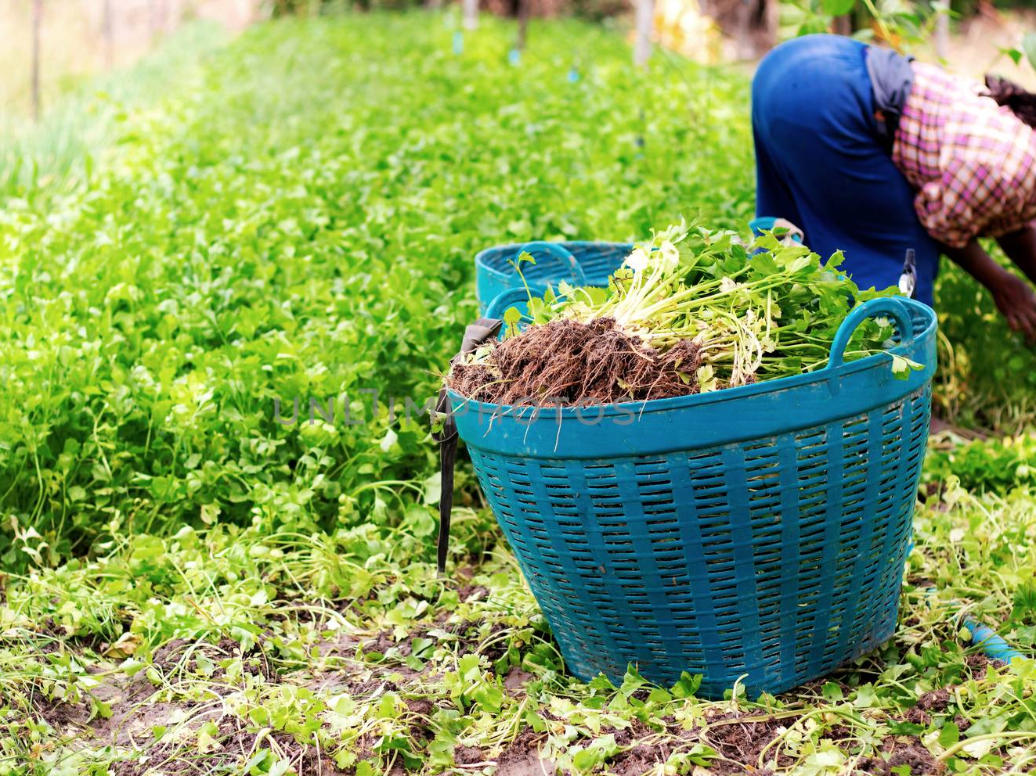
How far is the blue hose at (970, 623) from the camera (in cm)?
246.1
